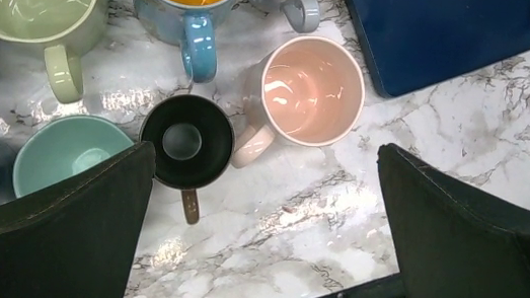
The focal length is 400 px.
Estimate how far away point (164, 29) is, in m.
0.318
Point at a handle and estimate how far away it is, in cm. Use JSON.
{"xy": [62, 62], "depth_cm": 26.9}
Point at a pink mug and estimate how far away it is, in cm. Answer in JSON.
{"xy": [305, 90], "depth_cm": 39.8}
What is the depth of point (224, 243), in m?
0.368
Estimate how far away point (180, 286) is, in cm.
35.3
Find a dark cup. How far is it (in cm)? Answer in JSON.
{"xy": [191, 133], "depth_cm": 35.8}
